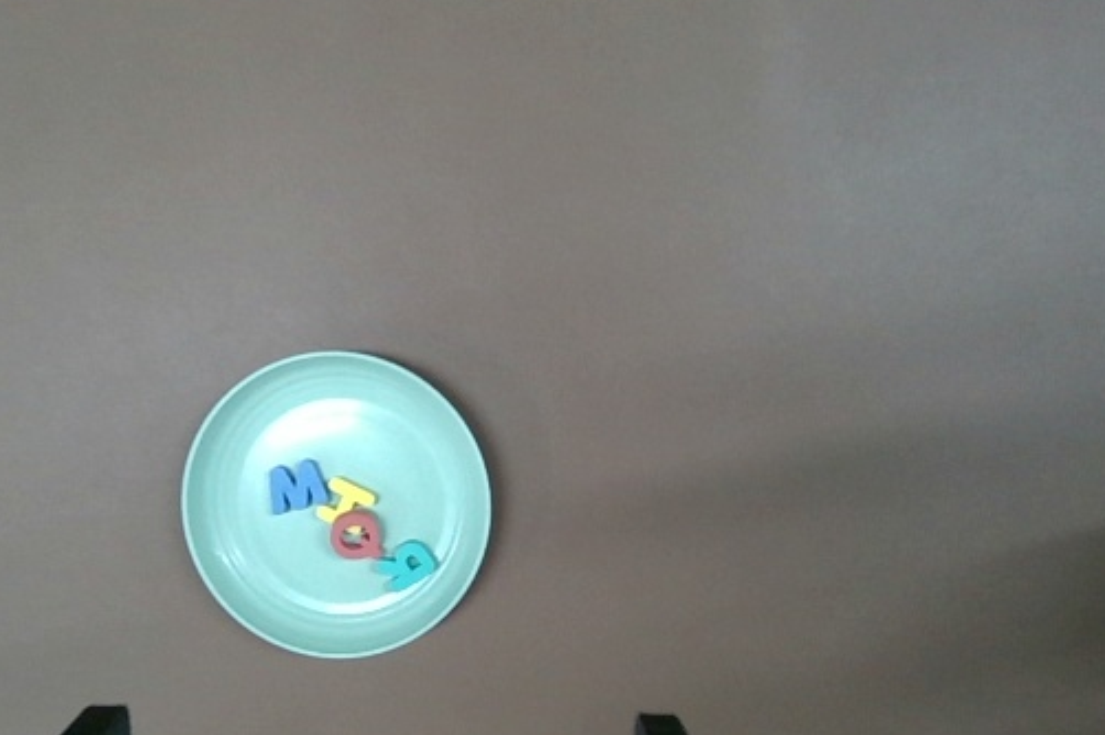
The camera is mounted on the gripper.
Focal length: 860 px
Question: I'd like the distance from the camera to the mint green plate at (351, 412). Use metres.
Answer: 0.560

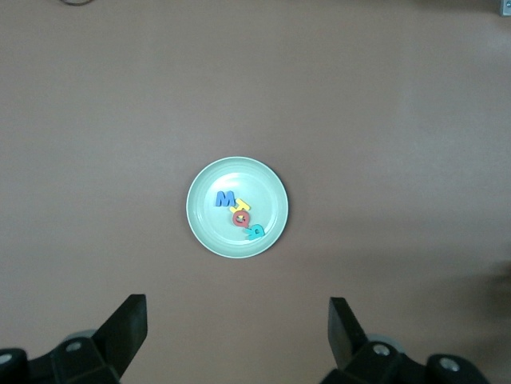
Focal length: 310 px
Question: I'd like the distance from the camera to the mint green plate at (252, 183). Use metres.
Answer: 0.623

